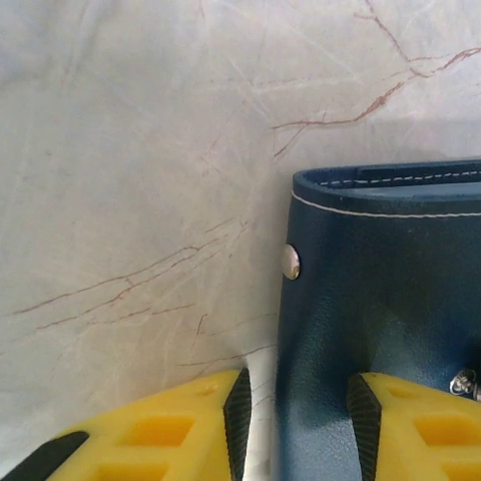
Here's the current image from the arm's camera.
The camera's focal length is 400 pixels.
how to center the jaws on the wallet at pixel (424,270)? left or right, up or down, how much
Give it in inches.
1.0 inches right, 1.2 inches up
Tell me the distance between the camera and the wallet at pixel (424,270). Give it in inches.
3.2 inches
